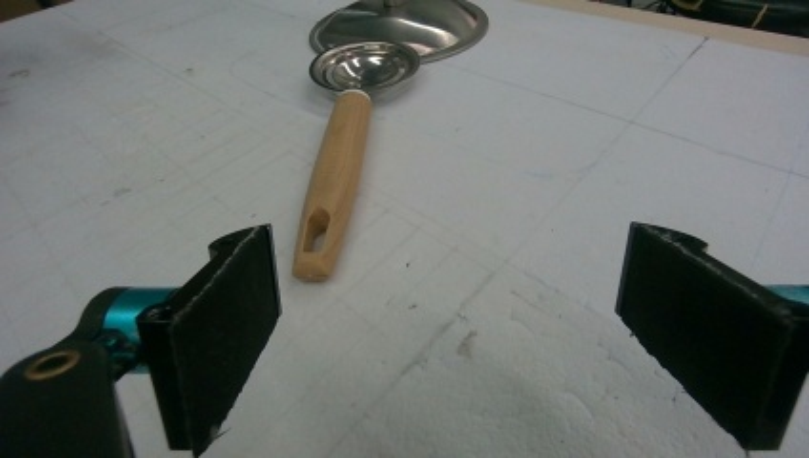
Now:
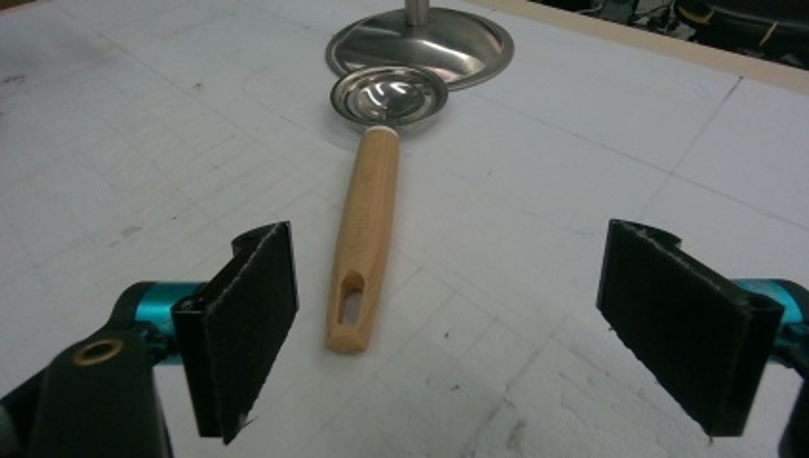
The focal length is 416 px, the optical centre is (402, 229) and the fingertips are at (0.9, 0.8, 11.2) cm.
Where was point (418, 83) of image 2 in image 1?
[395, 56]
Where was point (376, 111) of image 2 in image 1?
[352, 81]
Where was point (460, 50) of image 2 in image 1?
[435, 26]
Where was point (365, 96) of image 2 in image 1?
[342, 69]
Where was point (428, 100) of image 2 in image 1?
[402, 70]
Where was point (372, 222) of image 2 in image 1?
[339, 168]
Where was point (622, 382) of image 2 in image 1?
[571, 297]
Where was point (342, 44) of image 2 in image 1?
[325, 28]
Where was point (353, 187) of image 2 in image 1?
[325, 143]
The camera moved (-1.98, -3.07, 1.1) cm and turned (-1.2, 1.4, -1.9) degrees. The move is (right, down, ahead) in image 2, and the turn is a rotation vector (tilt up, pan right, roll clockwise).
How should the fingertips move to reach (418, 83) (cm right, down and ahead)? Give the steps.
In image 1: (395, 56)
Lens distortion: small
Corrected for the turn = (395, 56) rotated by (1.2, -1.4, 1.9) degrees = (391, 45)
Shift in y = 45 - 83 = -38 px
Pixels from centre = 45 - 229 = -184 px
Depth = (focal length * move down - pixels from centre * move ahead) / shift = (416 * (-3.07) - (-184) * 1.1) / (-38) = (-1277.12 - (-202.4)) / (-38) = -1074.72 / (-38) = 28.3 cm
Right of the camera = (x - centre x) * depth / focal length = (418 - 402) * 28.3 / 416 = 1.1 cm
Down from the camera = (y - centre y) * depth / focal length = (83 - 229) * 28.3 / 416 = -9.9 cm
From the fingertips = (right, down, depth) - fingertips = (1.1, -9.9, 28.3) - (0.9, 0.8, 11.2) = (0.2, -10.7, 17.1) cm
Would the fingertips close on that exact spot? no
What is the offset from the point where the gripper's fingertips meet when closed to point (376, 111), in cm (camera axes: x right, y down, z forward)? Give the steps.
In image 1: (352, 81)
Lens distortion: small
Corrected for the turn = (352, 81) rotated by (1.2, -1.4, 1.9) degrees = (346, 69)
Shift in y = 69 - 111 = -42 px
Pixels from centre = 69 - 229 = -160 px
Depth = (focal length * move down - pixels from centre * move ahead) / shift = (416 * (-3.07) - (-160) * 1.1) / (-42) = (-1277.12 - (-176)) / (-42) = -1101.12 / (-42) = 26.2 cm
Right of the camera = (x - centre x) * depth / focal length = (376 - 402) * 26.2 / 416 = -1.6 cm
Down from the camera = (y - centre y) * depth / focal length = (111 - 229) * 26.2 / 416 = -7.4 cm
From the fingertips = (right, down, depth) - fingertips = (-1.6, -7.4, 26.2) - (0.9, 0.8, 11.2) = (-2.5, -8.2, 15.0) cm
Would the fingertips close on that exact spot? no
